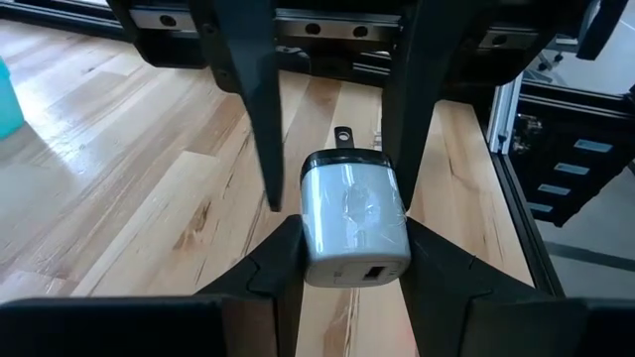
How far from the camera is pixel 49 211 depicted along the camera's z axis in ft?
0.80

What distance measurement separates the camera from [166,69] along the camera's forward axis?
423 millimetres

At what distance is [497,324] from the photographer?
0.172ft

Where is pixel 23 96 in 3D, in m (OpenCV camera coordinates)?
(-0.323, -0.092, 0.347)

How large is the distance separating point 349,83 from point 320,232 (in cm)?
40.0

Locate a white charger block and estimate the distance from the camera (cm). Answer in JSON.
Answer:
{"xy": [354, 228], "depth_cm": 8.2}

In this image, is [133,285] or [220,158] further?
[220,158]

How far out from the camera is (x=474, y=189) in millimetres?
318

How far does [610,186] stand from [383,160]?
7.896 feet

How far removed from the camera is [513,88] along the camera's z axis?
372mm

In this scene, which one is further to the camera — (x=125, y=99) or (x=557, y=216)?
(x=557, y=216)

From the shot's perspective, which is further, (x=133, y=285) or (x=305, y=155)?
(x=305, y=155)

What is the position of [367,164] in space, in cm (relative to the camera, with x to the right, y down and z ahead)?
(1.4, -0.5, 9.3)

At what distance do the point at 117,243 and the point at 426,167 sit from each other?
0.936 ft

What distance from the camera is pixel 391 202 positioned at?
0.09 meters

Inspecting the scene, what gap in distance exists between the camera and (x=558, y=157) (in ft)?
1.53

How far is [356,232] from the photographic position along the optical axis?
0.268 ft

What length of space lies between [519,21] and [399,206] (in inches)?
4.15
